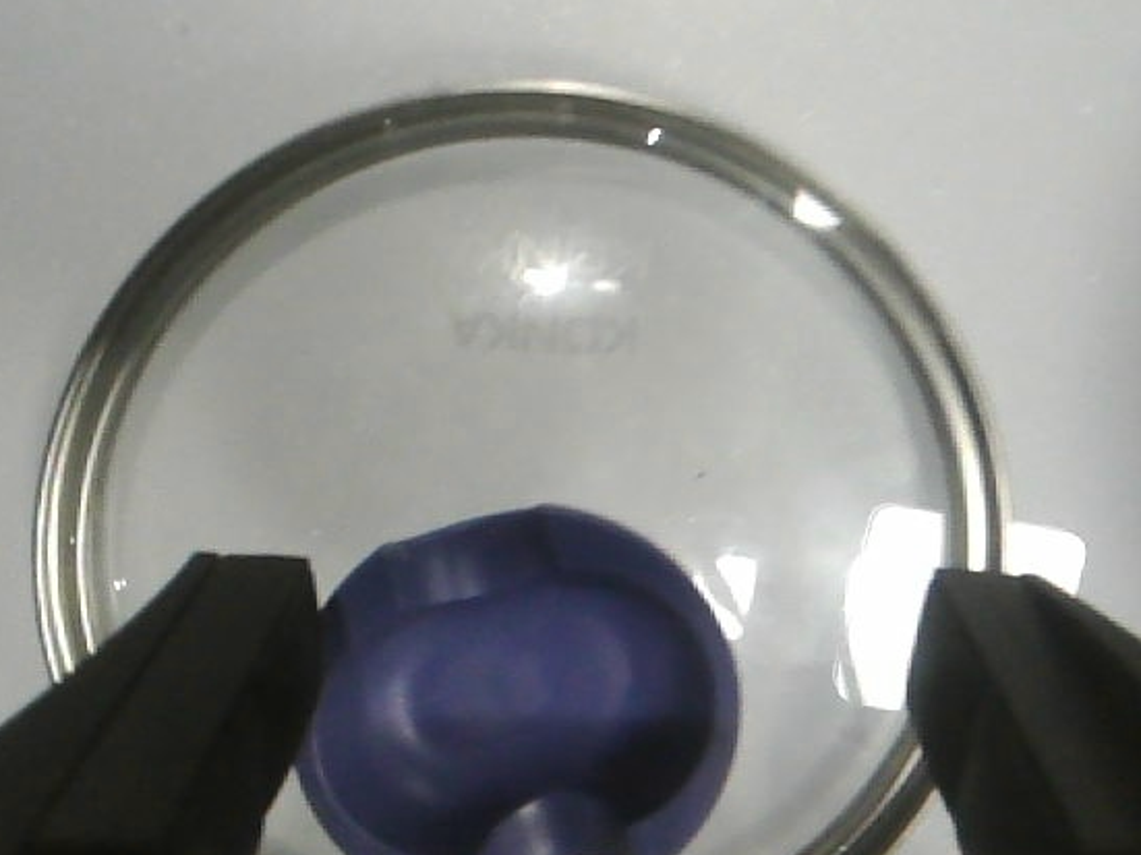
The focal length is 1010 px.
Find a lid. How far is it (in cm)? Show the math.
Pixel: (464, 305)
Edge pixels: (40, 513), (1001, 513)
Apparent span = 1001 - 40 = 961 px
Physical span ≈ 17.9 cm
Depth = focal length × physical span / apparent span = 1010 × 17.9 / 961 = 18.8 cm
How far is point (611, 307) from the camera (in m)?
0.186
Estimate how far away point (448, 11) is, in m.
0.176
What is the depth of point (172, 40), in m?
0.175
